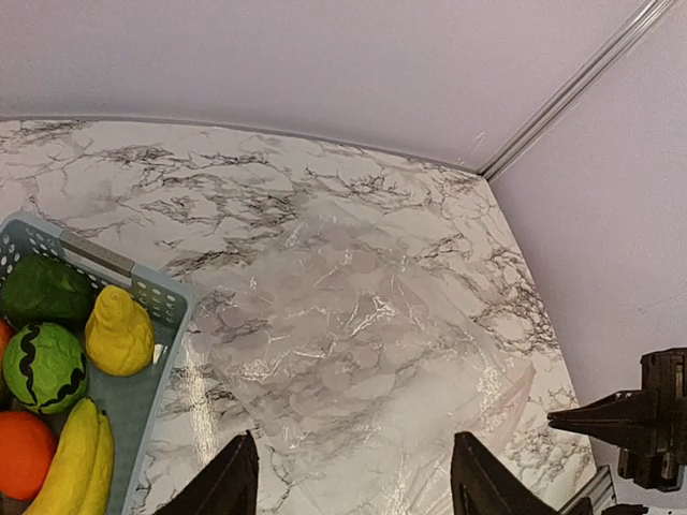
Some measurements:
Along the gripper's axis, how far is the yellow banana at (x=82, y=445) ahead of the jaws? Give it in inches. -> 2.4 in forward.
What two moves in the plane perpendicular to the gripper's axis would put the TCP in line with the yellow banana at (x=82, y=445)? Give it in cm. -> The in-plane displacement from the gripper axis to the yellow banana at (x=82, y=445) amounts to 20.6 cm to the left and 12.3 cm down.
